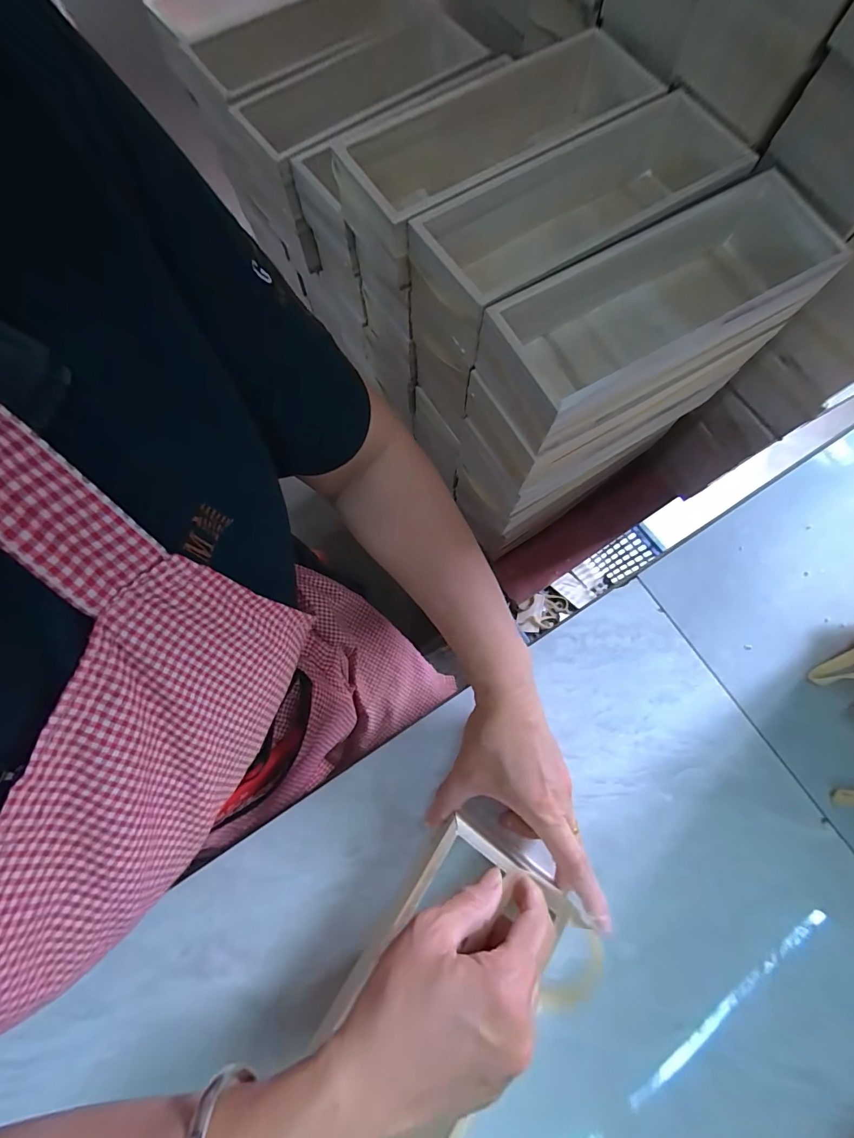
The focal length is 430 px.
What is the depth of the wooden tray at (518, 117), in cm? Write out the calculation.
Opposite edges: (342, 204), (633, 58)
True span ≈ 30.3 cm
Span in pixels = √((633 - 342)² + (204 - 58)²) = 326 px
Depth = focal length × true span / span in pixels = 430 × 30.3 / 326 = 40.0 cm
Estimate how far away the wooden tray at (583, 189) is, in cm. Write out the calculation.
Opposite edges: (427, 281), (725, 127)
True span ≈ 30.2 cm
Span in pixels = √((725 - 427)² + (281 - 127)²) = 335 px
Depth = focal length × true span / span in pixels = 430 × 30.2 / 335 = 38.8 cm
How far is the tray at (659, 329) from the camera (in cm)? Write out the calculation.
Opposite edges: (492, 390), (826, 224)
True span ≈ 31.6 cm
Span in pixels = √((826 - 492)² + (390 - 224)²) = 373 px
Depth = focal length × true span / span in pixels = 430 × 31.6 / 373 = 36.4 cm
